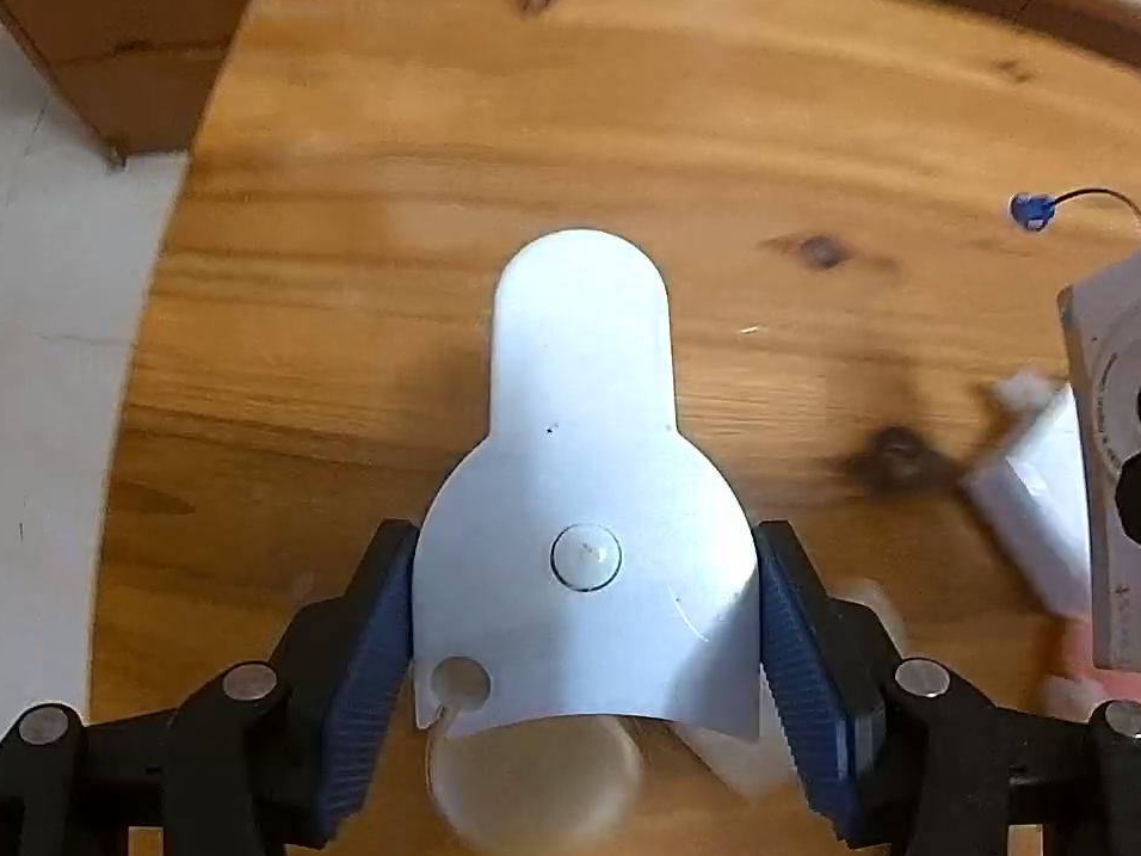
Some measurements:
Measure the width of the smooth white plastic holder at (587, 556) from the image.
1.7 in
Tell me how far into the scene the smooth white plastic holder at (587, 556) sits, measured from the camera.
4.1 in
